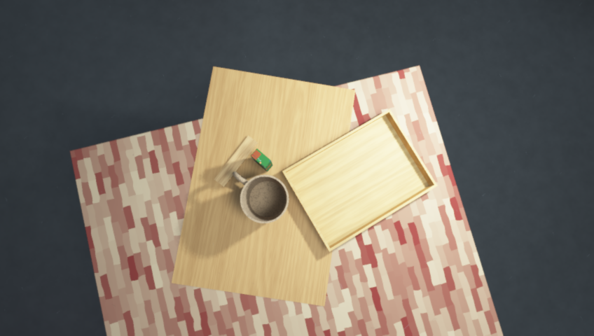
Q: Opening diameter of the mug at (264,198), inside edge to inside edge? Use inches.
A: 3.4
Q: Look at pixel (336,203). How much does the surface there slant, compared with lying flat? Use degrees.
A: 0
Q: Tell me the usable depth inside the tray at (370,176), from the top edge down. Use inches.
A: 1.1
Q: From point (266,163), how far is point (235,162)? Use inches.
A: 4.6
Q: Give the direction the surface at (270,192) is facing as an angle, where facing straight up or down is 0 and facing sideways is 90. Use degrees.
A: 0
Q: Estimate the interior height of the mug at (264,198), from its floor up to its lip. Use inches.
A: 3.9
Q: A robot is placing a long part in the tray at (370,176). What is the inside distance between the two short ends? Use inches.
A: 10.7
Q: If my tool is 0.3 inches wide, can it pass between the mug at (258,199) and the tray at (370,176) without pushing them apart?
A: Yep
